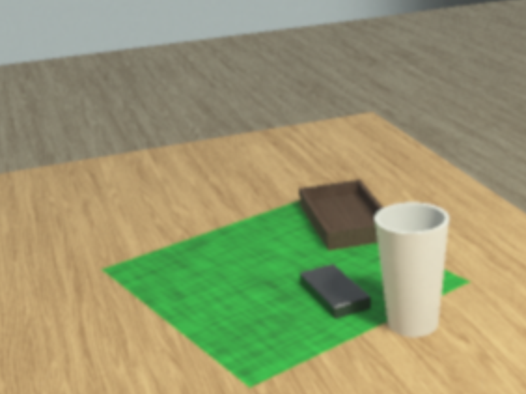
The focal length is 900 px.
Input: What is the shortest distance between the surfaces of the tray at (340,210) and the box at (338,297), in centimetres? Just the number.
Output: 5.7
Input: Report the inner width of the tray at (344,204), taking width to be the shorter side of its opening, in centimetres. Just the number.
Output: 6.9
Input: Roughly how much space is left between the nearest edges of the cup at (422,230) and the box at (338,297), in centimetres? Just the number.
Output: 2.3
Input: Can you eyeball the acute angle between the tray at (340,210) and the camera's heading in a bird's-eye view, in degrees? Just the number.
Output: 10
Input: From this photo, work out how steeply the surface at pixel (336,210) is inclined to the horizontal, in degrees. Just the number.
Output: 0
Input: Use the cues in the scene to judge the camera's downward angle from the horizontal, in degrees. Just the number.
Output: 23
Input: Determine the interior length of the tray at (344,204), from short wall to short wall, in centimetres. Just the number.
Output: 12.6
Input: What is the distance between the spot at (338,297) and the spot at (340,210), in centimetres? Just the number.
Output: 22.7
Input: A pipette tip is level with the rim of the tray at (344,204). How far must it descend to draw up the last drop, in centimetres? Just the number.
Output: 1.7
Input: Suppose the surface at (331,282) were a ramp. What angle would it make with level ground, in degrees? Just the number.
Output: 0
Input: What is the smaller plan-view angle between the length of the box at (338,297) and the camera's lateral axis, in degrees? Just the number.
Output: 67
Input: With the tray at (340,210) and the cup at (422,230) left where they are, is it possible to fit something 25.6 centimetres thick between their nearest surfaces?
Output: No.
